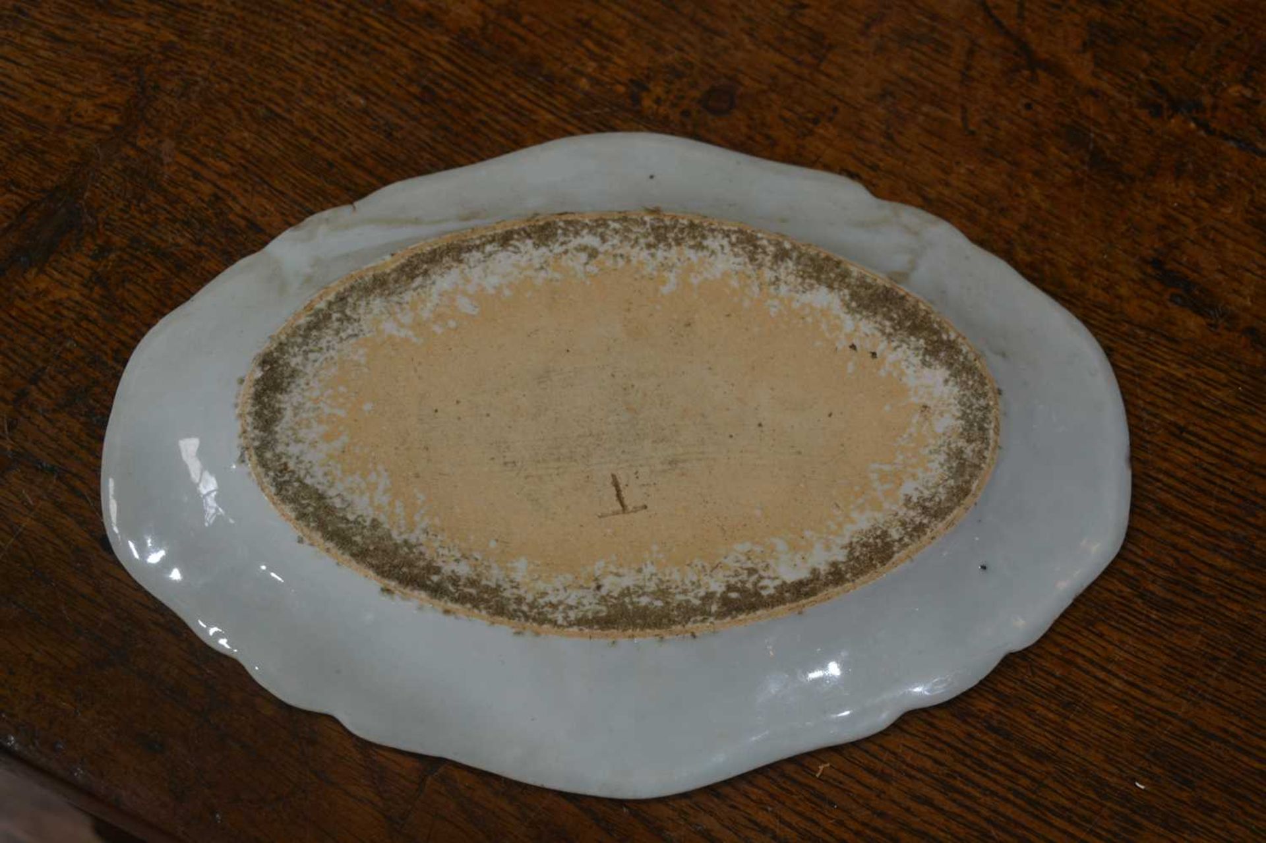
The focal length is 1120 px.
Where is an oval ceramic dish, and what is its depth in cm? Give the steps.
Position in the image: (618, 681)
Edges: (109, 507), (1127, 499)
Size in the image = √((1127 − 109)² + (507 − 499)²) = 1018 px
True size ≈ 27.0 cm
Distance = focal length × true size / size in the image = 1120 × 27.0 / 1018 = 29.7 cm
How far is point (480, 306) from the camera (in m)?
0.30
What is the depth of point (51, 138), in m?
0.32
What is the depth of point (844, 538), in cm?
29.7
